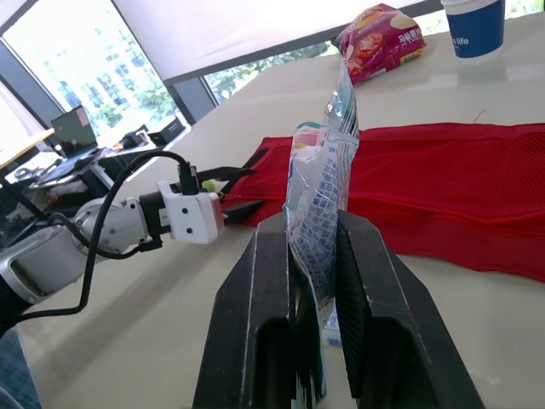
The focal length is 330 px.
- depth from camera for point (491, 250)
(Unit: mm) Tell me briefly.
- Roughly 235 millimeters.
- Camera distance of point (347, 219)? (Unit: mm) Tell me briefly.
- Depth: 80 millimeters.
- How far away does point (63, 355) sit from the point where this was shot? (Unit: mm) Tell me briefly.
- I'd estimate 369 millimeters.
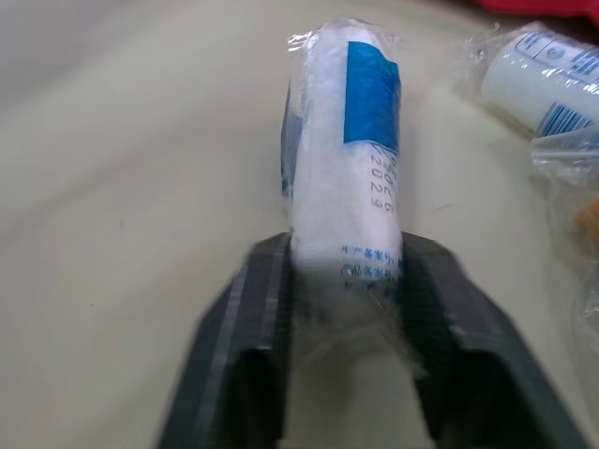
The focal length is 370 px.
- depth from camera for the white bandage roll at (347, 141)
(Unit: mm) Tell me briefly.
- Roughly 91 millimeters.
- Camera distance of point (517, 207)? (Unit: mm) Tell me briefly.
- Depth: 112 millimeters.
- How far away does point (319, 246) sit from the point where this was shot? (Unit: mm) Tell me briefly.
- I'd estimate 78 millimeters.
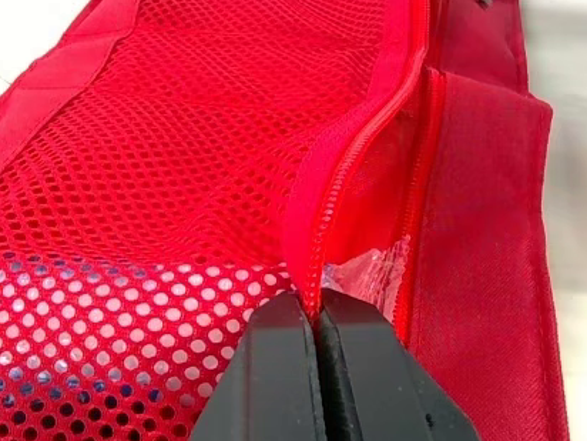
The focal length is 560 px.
- depth from camera for point (131, 29)
(Unit: mm) Tell me briefly.
- Roughly 190 millimeters.
- Camera distance of point (127, 264)? (Unit: mm) Tell me briefly.
- Depth: 115 millimeters.
- How far away does point (483, 280) sit from the point where this was shot? (Unit: mm) Tell me briefly.
- I'd estimate 146 millimeters.
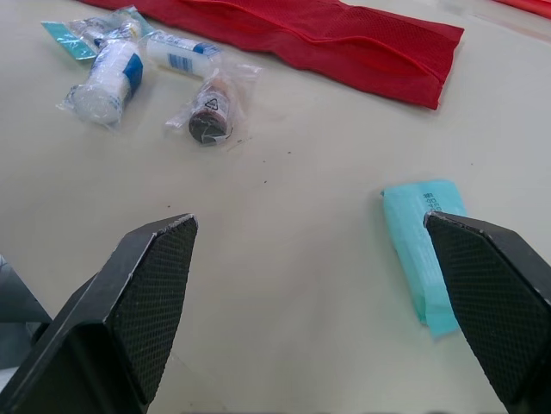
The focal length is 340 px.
- depth from camera for point (213, 109)
(Unit: mm) Tell me briefly.
- Roughly 252 millimeters.
- Camera distance of point (201, 153)? (Unit: mm) Tell me briefly.
- Depth: 247 millimeters.
- How far away does point (448, 32) sit from the point where this was shot? (Unit: mm) Tell me briefly.
- I'd estimate 394 millimeters.
